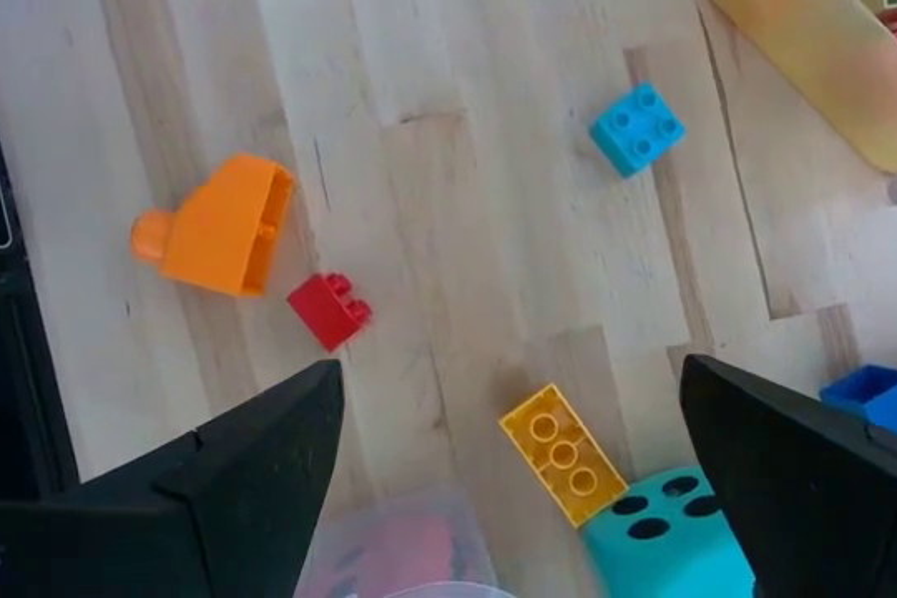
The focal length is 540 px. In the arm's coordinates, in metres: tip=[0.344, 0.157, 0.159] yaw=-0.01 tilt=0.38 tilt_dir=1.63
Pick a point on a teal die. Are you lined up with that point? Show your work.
Teal die: at (673, 532)
Going straight down, the gripper lands at: (504, 339)
Gap right in the image ~ 0.069 m
Gap up in the image ~ -0.076 m
Image right, in the arm's axes = (cos(yaw), sin(yaw)) = (cos(-0.01), sin(-0.01)) = (1.000, -0.010)
Image up, in the arm's axes = (-sin(yaw), cos(yaw)) = (0.010, 1.000)
Move = gap right * image right + gap up * image up = 0.069 * (1.000, -0.010) + (-0.076) * (0.010, 1.000) = (0.068, -0.077) m
New position = tip + move = (0.344, 0.157) + (0.068, -0.077) = (0.412, 0.080) m
Length of the move = sqrt(0.068**2 + (-0.077)**2) = 0.103 m
Lined up (within 0.02 m)? 0.103 >= 0.02, so no
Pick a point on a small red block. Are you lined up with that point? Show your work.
Small red block: at (328, 311)
Going straight down, the gripper lands at: (504, 339)
Gap right in the image ~ -0.080 m
Gap up in the image ~ 0.014 m
Image right, in the arm's axes = (cos(yaw), sin(yaw)) = (cos(-0.01), sin(-0.01)) = (1.000, -0.010)
Image up, in the arm's axes = (-sin(yaw), cos(yaw)) = (0.010, 1.000)
Move = gap right * image right + gap up * image up = -0.080 * (1.000, -0.010) + 0.014 * (0.010, 1.000) = (-0.080, 0.015) m
New position = tip + move = (0.344, 0.157) + (-0.080, 0.015) = (0.264, 0.172) m
Length of the move = sqrt((-0.080)**2 + 0.015**2) = 0.081 m
Lined up (within 0.02 m)? 0.081 >= 0.02, so no
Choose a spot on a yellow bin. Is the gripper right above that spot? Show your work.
Yellow bin: at (851, 75)
Going straight down, the gripper lands at: (504, 339)
Gap right in the image ~ 0.161 m
Gap up in the image ~ 0.125 m
Image right, in the arm's axes = (cos(yaw), sin(yaw)) = (cos(-0.01), sin(-0.01)) = (1.000, -0.010)
Image up, in the arm's axes = (-sin(yaw), cos(yaw)) = (0.010, 1.000)
Move = gap right * image right + gap up * image up = 0.161 * (1.000, -0.010) + 0.125 * (0.010, 1.000) = (0.162, 0.123) m
New position = tip + move = (0.344, 0.157) + (0.162, 0.123) = (0.506, 0.280) m
Length of the move = sqrt(0.162**2 + 0.123**2) = 0.203 m
Lined up (within 0.02 m)? 0.203 >= 0.02, so no
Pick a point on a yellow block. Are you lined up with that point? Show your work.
Yellow block: at (563, 447)
Going straight down, the gripper lands at: (504, 339)
Gap right in the image ~ 0.030 m
Gap up in the image ~ -0.052 m
Image right, in the arm's axes = (cos(yaw), sin(yaw)) = (cos(-0.01), sin(-0.01)) = (1.000, -0.010)
Image up, in the arm's axes = (-sin(yaw), cos(yaw)) = (0.010, 1.000)
Move = gap right * image right + gap up * image up = 0.030 * (1.000, -0.010) + (-0.052) * (0.010, 1.000) = (0.029, -0.052) m
New position = tip + move = (0.344, 0.157) + (0.029, -0.052) = (0.373, 0.105) m
Length of the move = sqrt(0.029**2 + (-0.052)**2) = 0.060 m
Lined up (within 0.02 m)? 0.060 >= 0.02, so no
